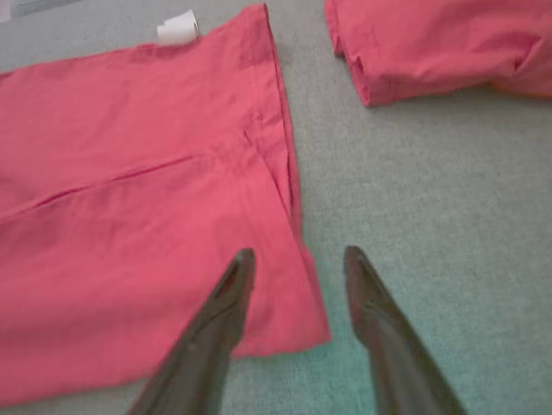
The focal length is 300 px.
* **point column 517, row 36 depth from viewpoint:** 6.1 inches.
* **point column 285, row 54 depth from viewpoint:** 8.5 inches.
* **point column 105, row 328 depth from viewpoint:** 5.2 inches.
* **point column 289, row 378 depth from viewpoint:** 4.6 inches.
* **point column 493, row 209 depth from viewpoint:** 5.6 inches.
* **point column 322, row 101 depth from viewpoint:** 7.4 inches.
